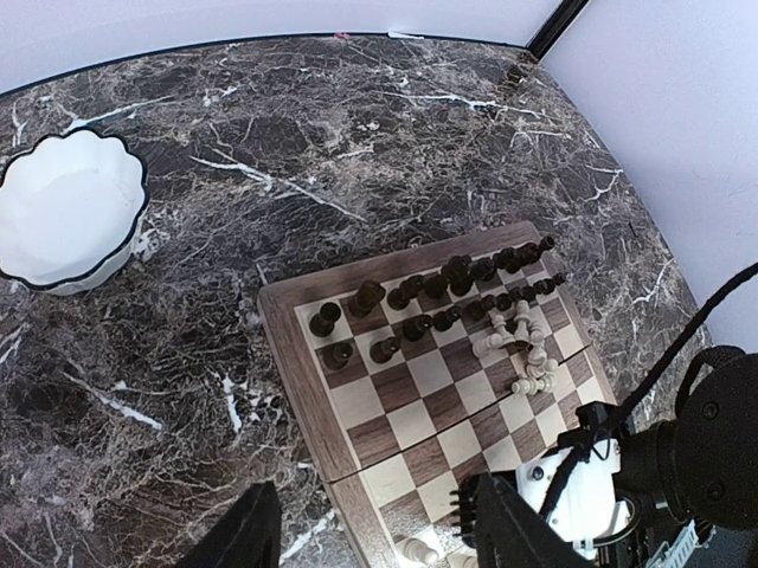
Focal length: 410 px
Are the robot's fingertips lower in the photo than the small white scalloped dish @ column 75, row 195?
Yes.
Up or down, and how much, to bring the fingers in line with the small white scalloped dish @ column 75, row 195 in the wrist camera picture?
Nudge it 4.5 centimetres up.
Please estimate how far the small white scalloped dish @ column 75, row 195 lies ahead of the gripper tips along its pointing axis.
It's 21.5 centimetres.
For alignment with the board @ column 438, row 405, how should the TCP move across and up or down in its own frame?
Shift 4.8 centimetres to the right and 11.1 centimetres down.
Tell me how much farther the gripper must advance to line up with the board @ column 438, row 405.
Looks like 16.6 centimetres.
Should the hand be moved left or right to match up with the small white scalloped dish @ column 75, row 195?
Pretty sure it's left.
